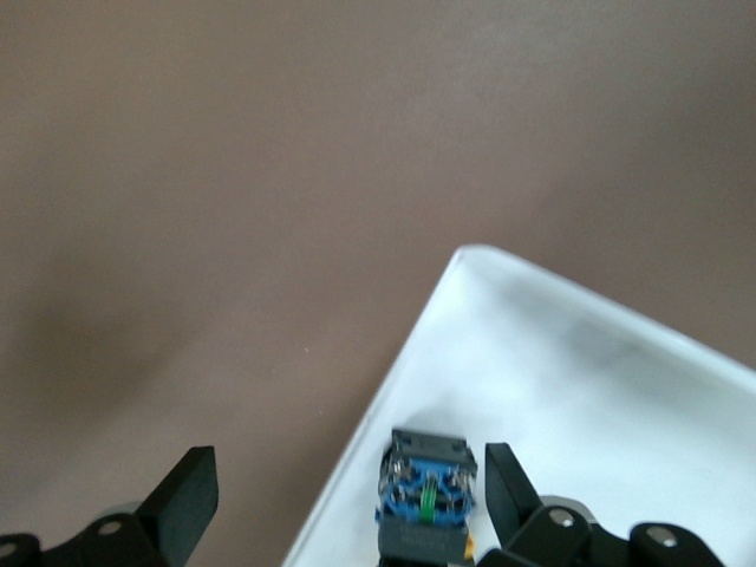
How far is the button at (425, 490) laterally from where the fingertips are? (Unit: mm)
27 millimetres to the right, approximately.
